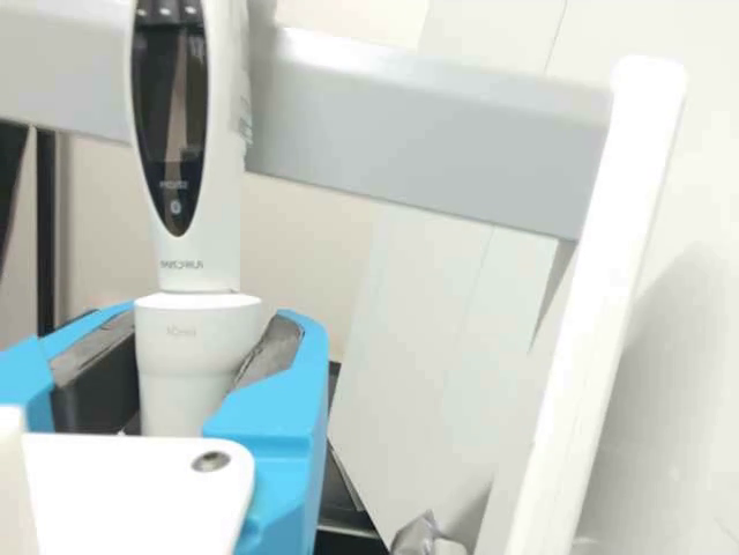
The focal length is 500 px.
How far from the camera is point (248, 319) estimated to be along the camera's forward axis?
11.3 centimetres

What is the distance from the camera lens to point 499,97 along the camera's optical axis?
0.165m

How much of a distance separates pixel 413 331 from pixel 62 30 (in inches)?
10.93

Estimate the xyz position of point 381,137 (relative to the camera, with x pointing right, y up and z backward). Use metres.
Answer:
(0.003, 0.048, -0.173)

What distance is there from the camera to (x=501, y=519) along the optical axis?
0.177 meters

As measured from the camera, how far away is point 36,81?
0.186 m

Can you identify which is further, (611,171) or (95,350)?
(611,171)

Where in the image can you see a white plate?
[140, 491]

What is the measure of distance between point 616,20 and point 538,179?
0.135m

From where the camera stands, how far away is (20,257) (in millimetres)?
1123

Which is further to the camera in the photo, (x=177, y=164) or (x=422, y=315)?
(x=422, y=315)

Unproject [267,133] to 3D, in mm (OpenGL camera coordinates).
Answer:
(-38, 50, -177)

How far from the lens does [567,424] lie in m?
0.162

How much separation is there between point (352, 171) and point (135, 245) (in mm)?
1046

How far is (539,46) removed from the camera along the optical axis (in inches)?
11.35

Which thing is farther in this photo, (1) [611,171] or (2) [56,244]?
(2) [56,244]

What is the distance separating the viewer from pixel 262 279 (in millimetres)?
1110

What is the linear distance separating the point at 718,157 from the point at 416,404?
0.808 ft

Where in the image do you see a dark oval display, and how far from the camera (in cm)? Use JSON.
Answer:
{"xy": [171, 110], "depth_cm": 10.5}
